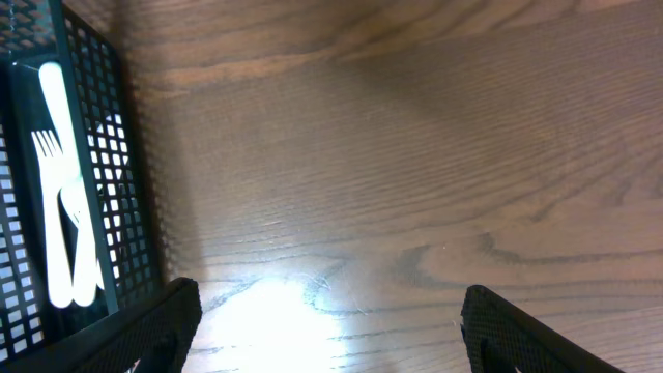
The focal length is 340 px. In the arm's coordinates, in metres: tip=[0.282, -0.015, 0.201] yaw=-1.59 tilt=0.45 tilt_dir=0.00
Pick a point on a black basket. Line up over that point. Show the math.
Black basket: at (97, 97)
Spot straight below the gripper: (330, 228)
Offset right in the picture ≈ -0.181 m
Offset up in the picture ≈ 0.105 m
Picture right, in the arm's axes = (cos(yaw), sin(yaw)) = (cos(-1.59), sin(-1.59)) = (-0.019, -1.000)
Picture up, in the arm's axes = (-sin(yaw), cos(yaw)) = (1.000, -0.019)
Move = offset right * picture right + offset up * picture up = -0.181 * (-0.019, -1.000) + 0.105 * (1.000, -0.019) = (0.108, 0.179) m
Target = tip + move = (0.282, -0.015) + (0.108, 0.179) = (0.390, 0.164) m
Length of the move = sqrt(0.108^2 + 0.179^2) = 0.209 m
Already lined up (within 0.02 m)? 0.209 >= 0.02, so no
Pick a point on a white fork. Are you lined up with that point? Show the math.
White fork: at (47, 146)
Spot straight below the gripper: (330, 228)
Offset right in the picture ≈ -0.253 m
Offset up in the picture ≈ 0.071 m
Picture right, in the arm's axes = (cos(yaw), sin(yaw)) = (cos(-1.59), sin(-1.59)) = (-0.019, -1.000)
Picture up, in the arm's axes = (-sin(yaw), cos(yaw)) = (1.000, -0.019)
Move = offset right * picture right + offset up * picture up = -0.253 * (-0.019, -1.000) + 0.071 * (1.000, -0.019) = (0.076, 0.252) m
Target = tip + move = (0.282, -0.015) + (0.076, 0.252) = (0.358, 0.237) m
Length of the move = sqrt(0.076^2 + 0.252^2) = 0.263 m
Lined up (within 0.02 m)? 0.263 >= 0.02, so no
